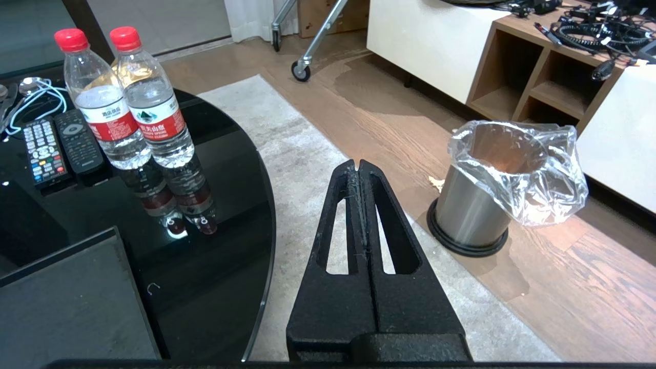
<question>distance the spot at pixel <184, 260> and the spot at pixel <450, 171>
I need it in millimeters. Use a full sentence.</question>
<answer>The spot at pixel <184, 260> and the spot at pixel <450, 171> are 693 mm apart.</answer>
<question>Would you say the trash bin sits under 500 mm away from the camera? (Y/N)
If it isn't there, say None.</question>
<answer>N</answer>
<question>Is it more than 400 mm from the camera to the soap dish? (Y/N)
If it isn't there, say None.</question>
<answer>None</answer>
